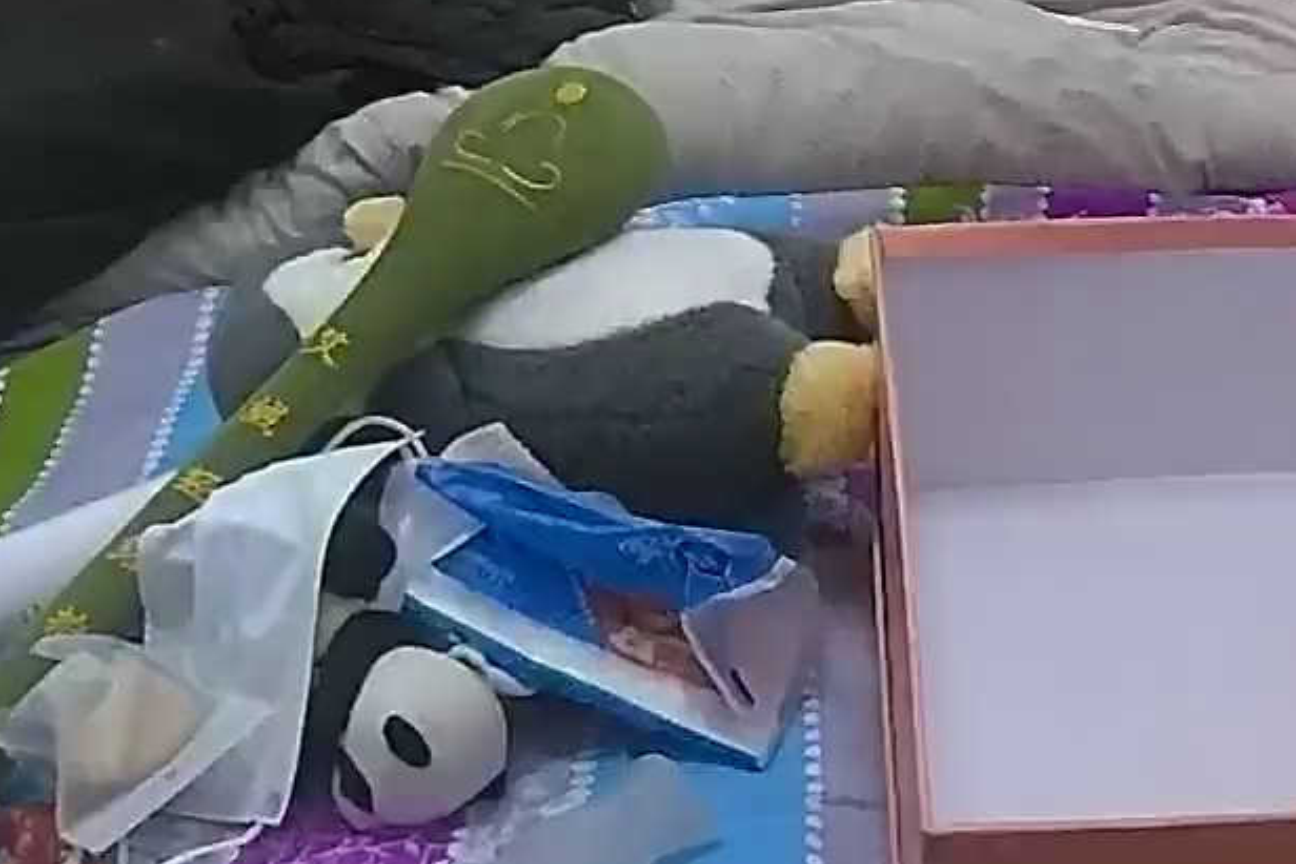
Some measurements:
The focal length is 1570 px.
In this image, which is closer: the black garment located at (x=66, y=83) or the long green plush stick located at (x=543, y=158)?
the long green plush stick
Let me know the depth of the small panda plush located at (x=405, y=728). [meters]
0.495 meters
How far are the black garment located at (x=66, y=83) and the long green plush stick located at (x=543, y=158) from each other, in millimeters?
338 millimeters
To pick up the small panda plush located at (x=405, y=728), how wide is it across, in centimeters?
6.9 centimeters
